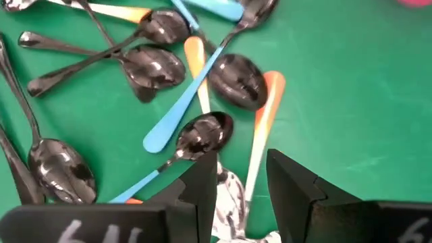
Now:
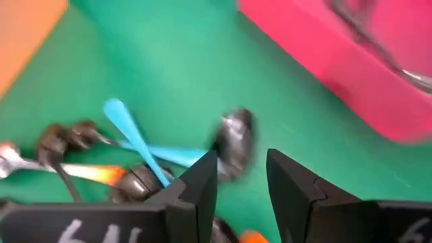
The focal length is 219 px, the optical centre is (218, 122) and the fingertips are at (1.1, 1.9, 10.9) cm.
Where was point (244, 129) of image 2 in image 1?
out of view
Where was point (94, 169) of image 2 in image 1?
[122, 8]
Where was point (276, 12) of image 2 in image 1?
out of view
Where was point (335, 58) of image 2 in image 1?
out of view
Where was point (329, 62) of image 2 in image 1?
out of view
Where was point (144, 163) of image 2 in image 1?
[175, 8]
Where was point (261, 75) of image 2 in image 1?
out of view
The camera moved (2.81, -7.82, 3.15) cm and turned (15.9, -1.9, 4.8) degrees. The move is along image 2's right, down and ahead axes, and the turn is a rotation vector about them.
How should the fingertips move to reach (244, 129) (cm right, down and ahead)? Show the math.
Same point in image 1: out of view, so can't triangulate
Depth ≈ 19.0 cm
Right of the camera = (x - centre x) × depth / focal length = (244 - 218) × 19.0 / 219 = 2.3 cm
Down from the camera = (y - centre y) × depth / focal length = (129 - 122) × 19.0 / 219 = 0.6 cm
From the fingertips = (right, down, depth) - fingertips = (2.3, 0.6, 19.0) - (1.1, 1.9, 10.9) = (1.2, -1.3, 8.1) cm
Would closing now pinch that exact spot? no
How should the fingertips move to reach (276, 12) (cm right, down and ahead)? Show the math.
Same point in image 1: out of view, so can't triangulate
Depth ≈ 22.0 cm
Right of the camera = (x - centre x) × depth / focal length = (276 - 218) × 22.0 / 219 = 5.8 cm
Down from the camera = (y - centre y) × depth / focal length = (12 - 122) × 22.0 / 219 = -11.1 cm
From the fingertips = (right, down, depth) - fingertips = (5.8, -11.1, 22.0) - (1.1, 1.9, 10.9) = (4.7, -13.0, 11.1) cm
Would closing now pinch that exact spot? no
